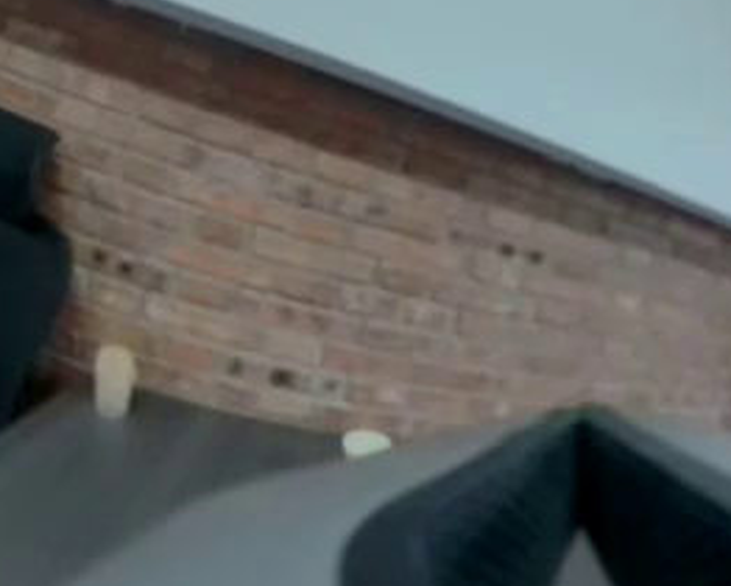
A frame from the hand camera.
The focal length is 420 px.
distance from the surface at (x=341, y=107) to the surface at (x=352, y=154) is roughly 9.2 cm
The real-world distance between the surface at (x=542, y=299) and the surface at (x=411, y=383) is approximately 31.8 cm.
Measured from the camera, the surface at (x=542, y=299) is 84.6 cm away.
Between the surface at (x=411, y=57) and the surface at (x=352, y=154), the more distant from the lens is the surface at (x=352, y=154).
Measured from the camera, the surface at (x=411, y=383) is 85.9 cm away.
